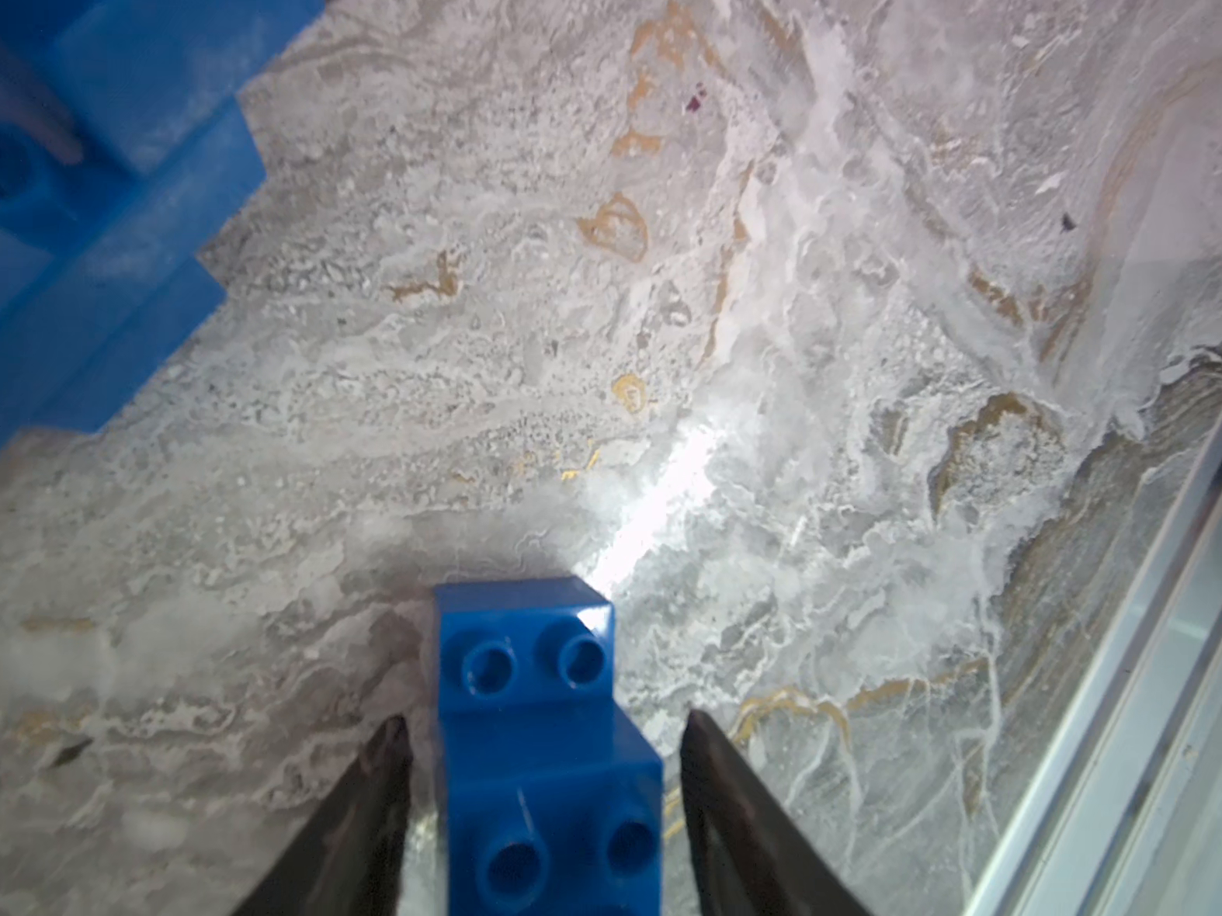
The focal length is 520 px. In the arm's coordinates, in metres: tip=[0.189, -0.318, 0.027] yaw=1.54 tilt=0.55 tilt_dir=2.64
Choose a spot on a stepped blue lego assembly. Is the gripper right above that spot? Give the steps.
Stepped blue lego assembly: at (551, 762)
Spot straight below the gripper: (549, 737)
Error right in the image ≈ -0.005 m
Error up in the image ≈ 0.007 m (measured parallel to the ground, though from here the point appears below the landing spot)
Image right, in the arm's axes = (cos(yaw), sin(yaw)) = (cos(1.54), sin(1.54)) = (0.031, 1.000)
Image up, in the arm's axes = (-sin(yaw), cos(yaw)) = (-1.000, 0.031)
Move = error right · image right + error up · image up = -0.005 · (0.031, 1.000) + 0.007 · (-1.000, 0.031) = (-0.007, -0.005) m
Goal = tip + move = (0.189, -0.318) + (-0.007, -0.005) = (0.182, -0.323) m
Distance to move = √((-0.007)² + (-0.005)²) = 0.009 m
Lined up (within 0.02 m)? 0.009 < 0.02, so yes
